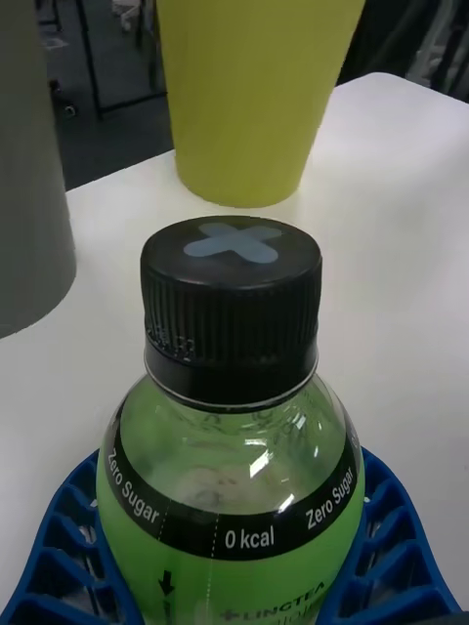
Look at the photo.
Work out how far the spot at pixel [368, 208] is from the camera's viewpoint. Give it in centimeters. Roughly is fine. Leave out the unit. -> 47
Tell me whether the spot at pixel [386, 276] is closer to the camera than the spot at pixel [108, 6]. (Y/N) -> Y
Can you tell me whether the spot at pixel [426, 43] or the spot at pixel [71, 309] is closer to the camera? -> spot at pixel [71, 309]
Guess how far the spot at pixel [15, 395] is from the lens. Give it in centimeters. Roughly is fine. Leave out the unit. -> 28
